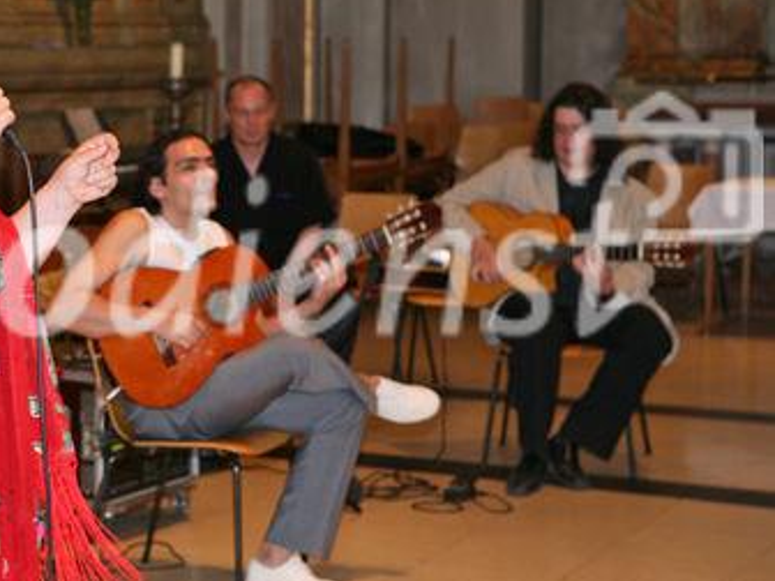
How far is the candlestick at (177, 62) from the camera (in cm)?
899.6
